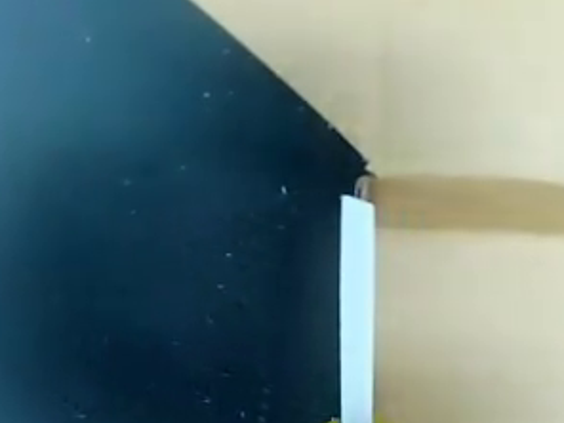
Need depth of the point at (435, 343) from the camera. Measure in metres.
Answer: Approx. 0.098 m.
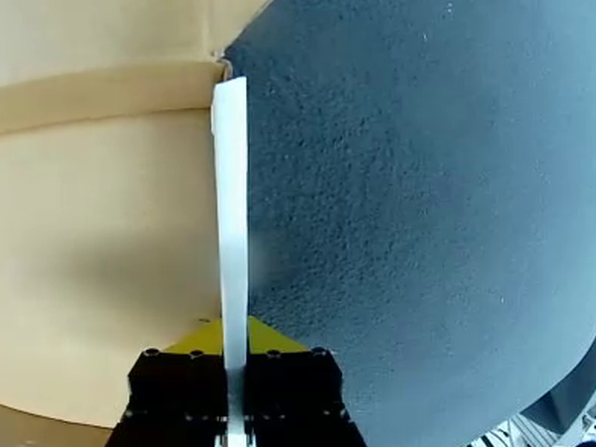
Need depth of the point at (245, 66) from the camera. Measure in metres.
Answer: Approx. 0.086 m.
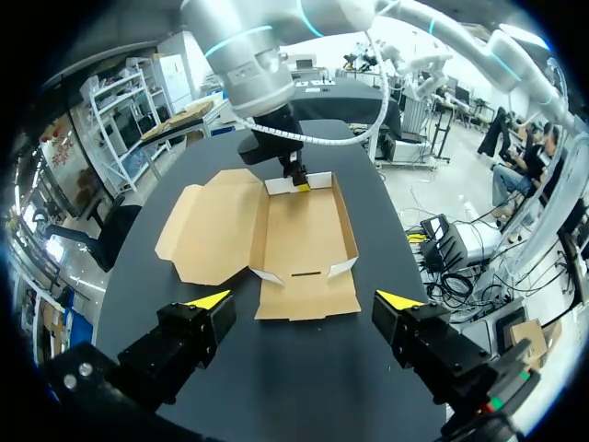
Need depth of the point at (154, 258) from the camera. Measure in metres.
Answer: Approx. 0.336 m.
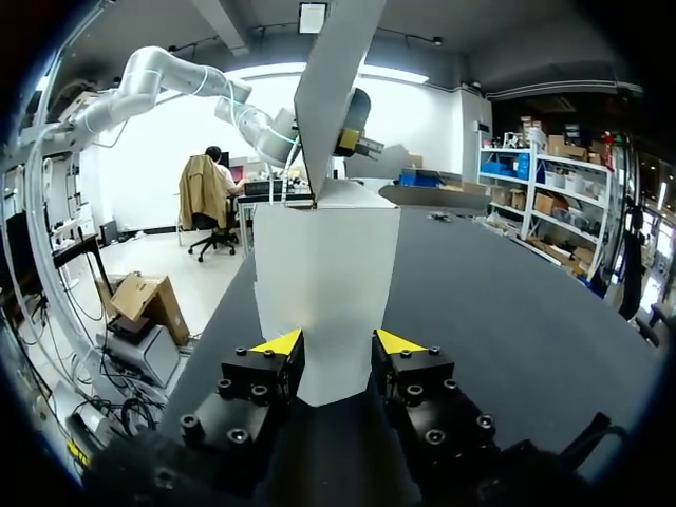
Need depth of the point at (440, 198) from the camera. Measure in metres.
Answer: Approx. 1.925 m.
